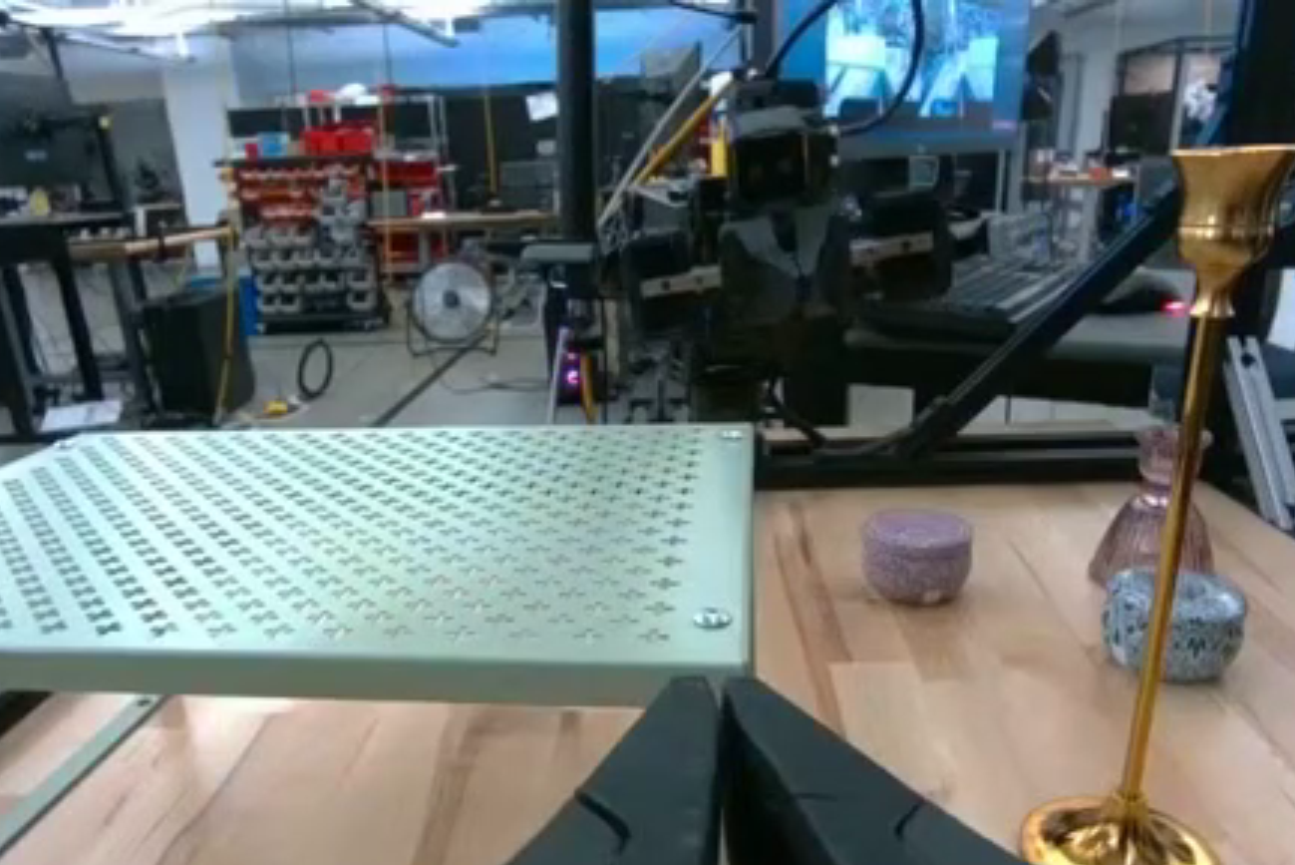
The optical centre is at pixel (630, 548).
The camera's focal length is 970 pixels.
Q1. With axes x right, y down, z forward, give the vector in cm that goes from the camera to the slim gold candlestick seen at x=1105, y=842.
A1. [16.5, 10.1, 33.4]

